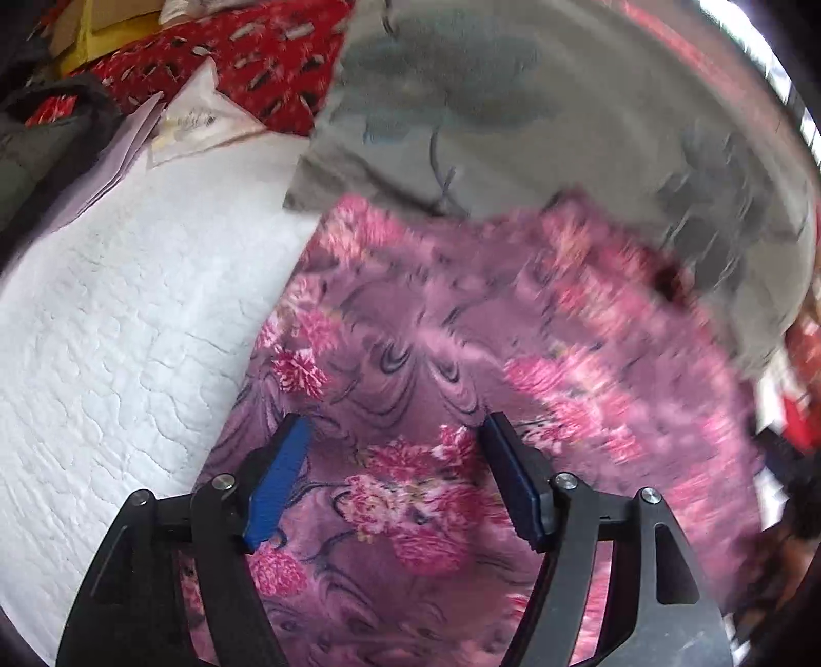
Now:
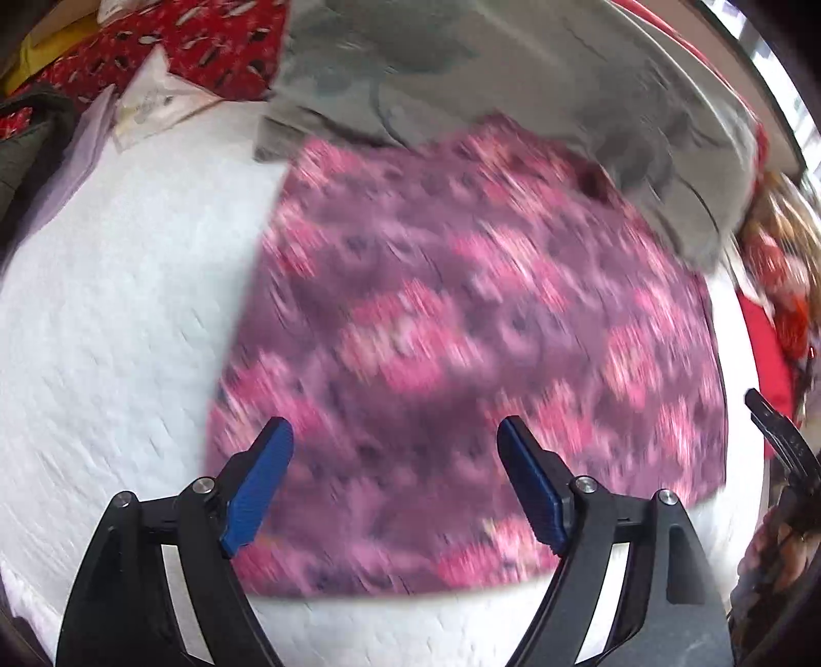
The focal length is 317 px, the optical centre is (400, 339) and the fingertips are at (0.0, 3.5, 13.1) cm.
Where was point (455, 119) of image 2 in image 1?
[527, 192]
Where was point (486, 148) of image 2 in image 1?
[561, 233]
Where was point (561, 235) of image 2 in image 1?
[636, 356]
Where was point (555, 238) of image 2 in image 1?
[630, 361]
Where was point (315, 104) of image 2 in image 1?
[362, 150]
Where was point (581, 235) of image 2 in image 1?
[656, 355]
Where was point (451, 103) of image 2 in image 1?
[523, 171]
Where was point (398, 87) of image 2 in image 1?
[461, 144]
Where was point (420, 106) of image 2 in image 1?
[486, 171]
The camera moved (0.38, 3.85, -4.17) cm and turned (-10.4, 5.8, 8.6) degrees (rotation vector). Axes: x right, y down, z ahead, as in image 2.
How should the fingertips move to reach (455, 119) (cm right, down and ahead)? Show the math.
Same point in image 1: (527, 192)
Lens distortion: too large to triangulate
Depth by eye ≈ 22.3 cm
Right of the camera ≈ 4.7 cm
Down from the camera ≈ -19.0 cm
Offset = (right, down, depth) - fingertips = (4.7, -19.0, 22.3) - (0.0, 3.5, 13.1) = (4.7, -22.5, 9.2) cm
Would the fingertips close on that exact spot? no
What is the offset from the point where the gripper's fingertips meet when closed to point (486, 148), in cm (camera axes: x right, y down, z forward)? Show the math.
Same point in image 1: (561, 233)
Lens distortion: too large to triangulate
Depth by eye ≈ 21.4 cm
Right of the camera ≈ 6.9 cm
Down from the camera ≈ -15.3 cm
Offset = (right, down, depth) - fingertips = (6.9, -15.3, 21.4) - (0.0, 3.5, 13.1) = (6.9, -18.8, 8.3) cm
Would the fingertips close on that exact spot? no
